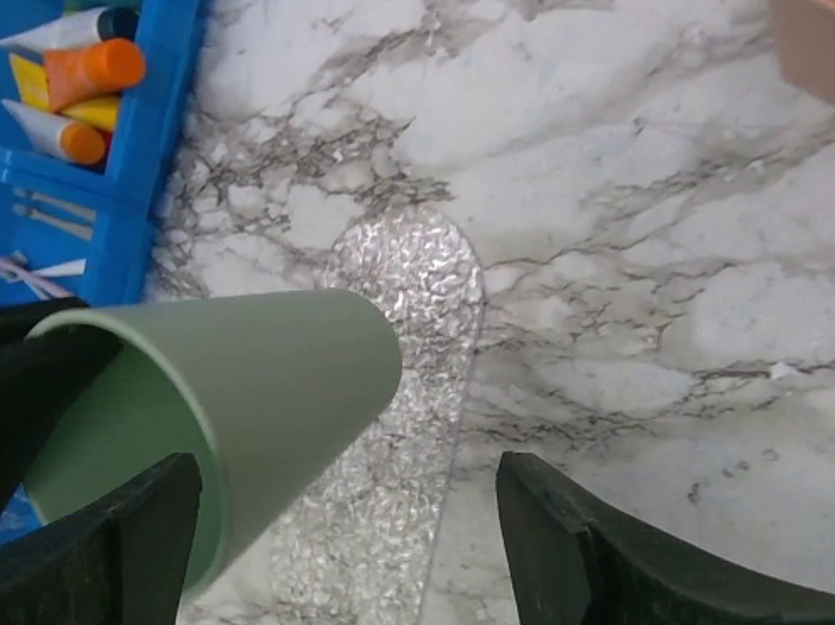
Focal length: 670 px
If the green cup and the orange tube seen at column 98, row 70 were packed into a tray keeping their left-to-right order from the photo, which end would the orange tube go in, right or left? -> left
For the green cup to be deleted by the crop, which half of the frame should be trimmed off, right or left? -> left
Would telling the robot to swing its gripper leftward in the camera frame send it toward it or away from it, with respect to the orange tube? -> toward it
If I tell someone to run a cable straight from the camera to one object, which needs less cable, the green cup or the orange tube? -> the green cup
